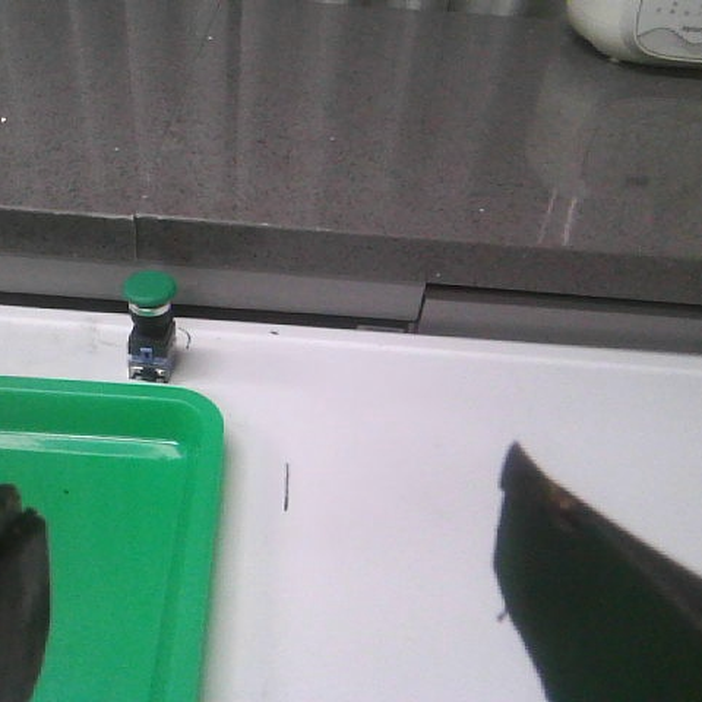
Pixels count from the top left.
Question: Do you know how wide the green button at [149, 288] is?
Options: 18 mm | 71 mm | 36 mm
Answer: 36 mm

